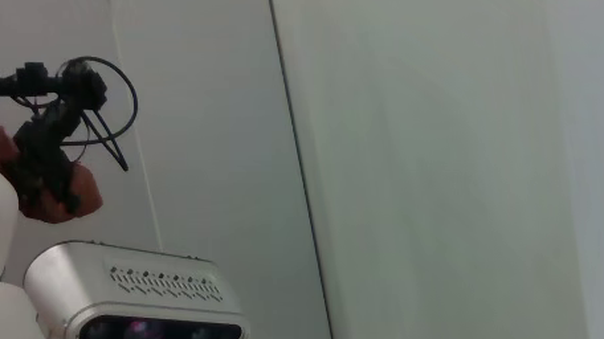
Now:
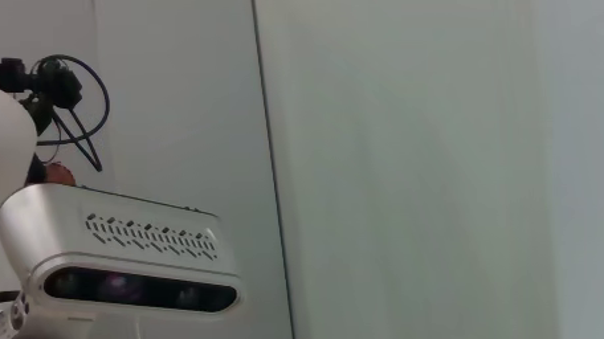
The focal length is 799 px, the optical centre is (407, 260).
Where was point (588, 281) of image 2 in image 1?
out of view
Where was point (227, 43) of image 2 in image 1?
[245, 32]
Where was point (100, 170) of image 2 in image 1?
[126, 169]
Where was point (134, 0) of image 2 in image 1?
out of view
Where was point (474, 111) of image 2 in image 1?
[493, 97]
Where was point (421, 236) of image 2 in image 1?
[447, 223]
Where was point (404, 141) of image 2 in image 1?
[425, 127]
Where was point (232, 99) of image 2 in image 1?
[254, 90]
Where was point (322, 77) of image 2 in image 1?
[341, 64]
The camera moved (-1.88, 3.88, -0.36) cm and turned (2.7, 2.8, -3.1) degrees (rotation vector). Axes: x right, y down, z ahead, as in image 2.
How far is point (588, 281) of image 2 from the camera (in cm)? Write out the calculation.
Same point in image 1: out of view, so can't triangulate
Estimated depth ≈ 70.2 cm
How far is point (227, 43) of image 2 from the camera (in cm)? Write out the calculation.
Same point in image 1: (245, 32)
Lens distortion: small
Without the rotation = (245, 32) rotated by (-2.7, -2.8, 3.1) degrees = (218, 61)
Disparity in y = 61 − 43 = 18 px
Pixels from centre = 61 − 260 = -199 px
Depth = (focal length × move down − pixels from centre × move ahead) ÷ disparity = (799 × 3.88 − (-199) × (-0.36)) ÷ 18 = (3100.12 − 71.64) ÷ 18 = 3028.48 ÷ 18 = 168.2 cm
